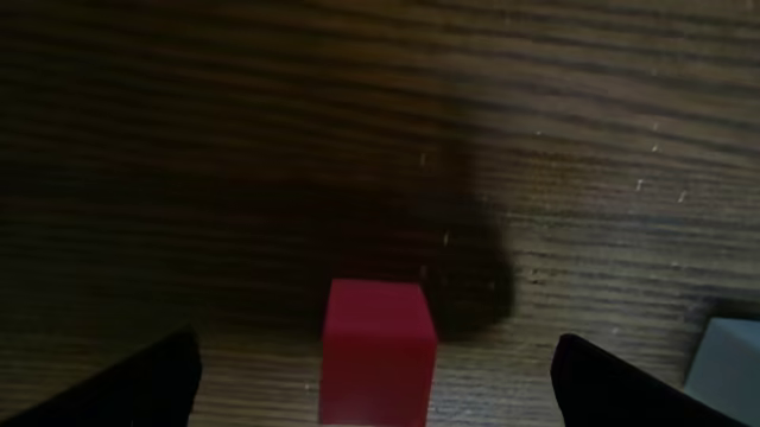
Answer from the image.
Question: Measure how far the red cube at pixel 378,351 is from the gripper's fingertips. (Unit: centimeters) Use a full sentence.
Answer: The red cube at pixel 378,351 is located 1.2 centimeters from the end effector's fingertips.

